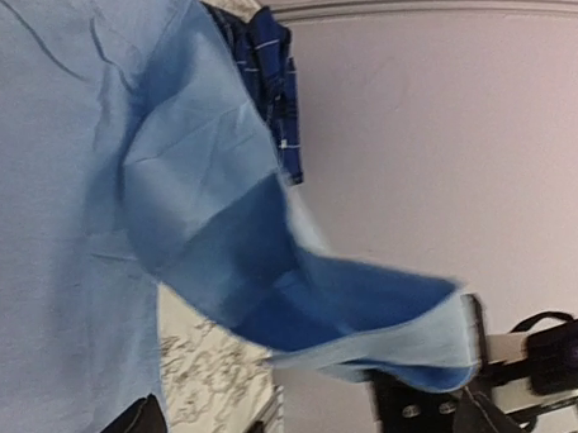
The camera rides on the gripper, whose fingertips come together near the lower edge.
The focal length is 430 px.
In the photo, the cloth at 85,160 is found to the left of the gripper.
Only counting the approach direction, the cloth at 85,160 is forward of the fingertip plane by 9.2 inches.
